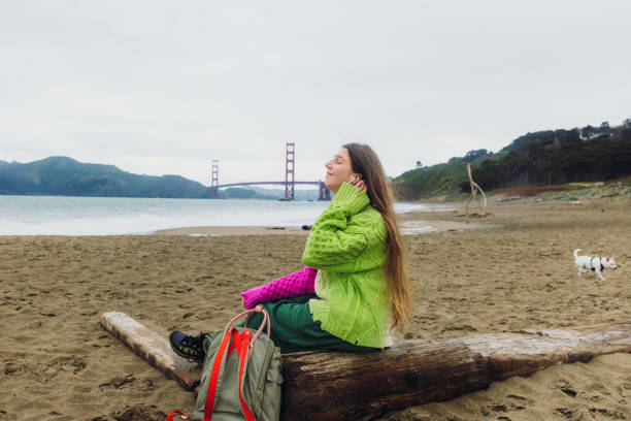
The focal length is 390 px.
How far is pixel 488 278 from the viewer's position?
559 centimetres

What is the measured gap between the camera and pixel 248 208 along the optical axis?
44531 mm

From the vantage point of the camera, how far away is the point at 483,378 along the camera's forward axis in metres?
2.21

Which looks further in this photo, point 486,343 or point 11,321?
point 11,321

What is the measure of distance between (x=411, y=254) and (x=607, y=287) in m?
3.58

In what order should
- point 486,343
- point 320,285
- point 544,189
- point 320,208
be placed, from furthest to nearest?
point 320,208, point 544,189, point 486,343, point 320,285

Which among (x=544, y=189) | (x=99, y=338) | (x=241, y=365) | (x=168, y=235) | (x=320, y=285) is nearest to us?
(x=241, y=365)

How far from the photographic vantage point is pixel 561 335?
104 inches

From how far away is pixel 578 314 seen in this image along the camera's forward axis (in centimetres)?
376

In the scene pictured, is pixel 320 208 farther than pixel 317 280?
Yes

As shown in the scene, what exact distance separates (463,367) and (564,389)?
57 cm

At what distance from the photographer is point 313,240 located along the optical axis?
1.76 meters

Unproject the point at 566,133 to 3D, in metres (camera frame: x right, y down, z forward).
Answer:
(46.16, -14.12, 71.56)

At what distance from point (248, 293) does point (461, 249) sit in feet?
24.0

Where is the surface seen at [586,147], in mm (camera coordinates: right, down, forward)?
(30119, -7056, 43312)

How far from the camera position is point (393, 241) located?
1.89 m

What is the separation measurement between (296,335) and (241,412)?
0.46 meters

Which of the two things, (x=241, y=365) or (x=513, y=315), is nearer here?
(x=241, y=365)

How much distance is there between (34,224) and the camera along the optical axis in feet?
61.1

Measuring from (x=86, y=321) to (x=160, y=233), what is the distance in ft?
31.9

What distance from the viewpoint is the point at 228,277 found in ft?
18.6

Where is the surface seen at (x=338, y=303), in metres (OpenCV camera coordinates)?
(0.11, 0.44, 1.81)

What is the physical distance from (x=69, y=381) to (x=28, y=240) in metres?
8.16
